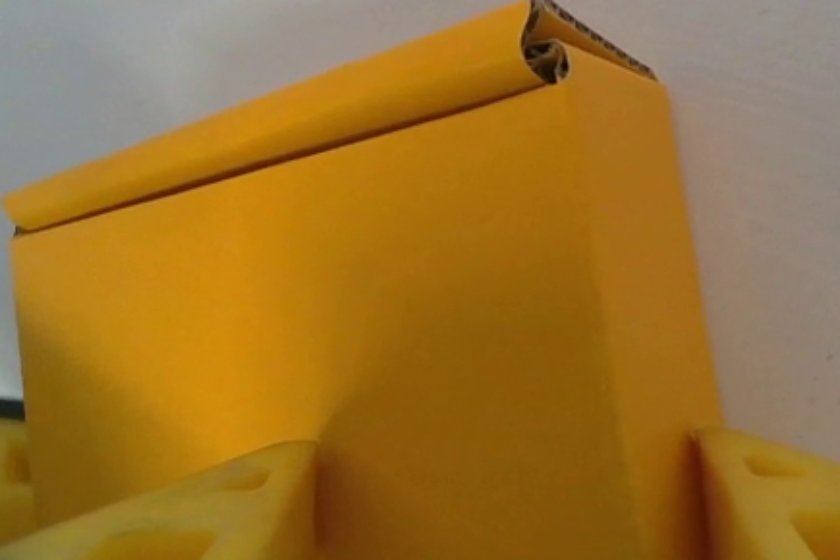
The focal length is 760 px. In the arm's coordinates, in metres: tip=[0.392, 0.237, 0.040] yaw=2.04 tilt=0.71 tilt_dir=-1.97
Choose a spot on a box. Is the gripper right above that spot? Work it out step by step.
Box: at (350, 267)
Spot straight below the gripper: (498, 476)
Error right in the image ≈ -0.011 m
Error up in the image ≈ 0.026 m
Image right, in the arm's axes = (cos(yaw), sin(yaw)) = (cos(2.04), sin(2.04)) = (-0.452, 0.892)
Image up, in the arm's axes = (-sin(yaw), cos(yaw)) = (-0.892, -0.452)
Move = error right × image right + error up × image up = -0.011 × (-0.452, 0.892) + 0.026 × (-0.892, -0.452) = (-0.018, -0.022) m
Goal = tip + move = (0.392, 0.237) + (-0.018, -0.022) = (0.374, 0.215) m
Length of the move = √((-0.018)² + (-0.022)²) = 0.028 m
Lined up (within 0.02 m)? 0.028 ≥ 0.02, so no
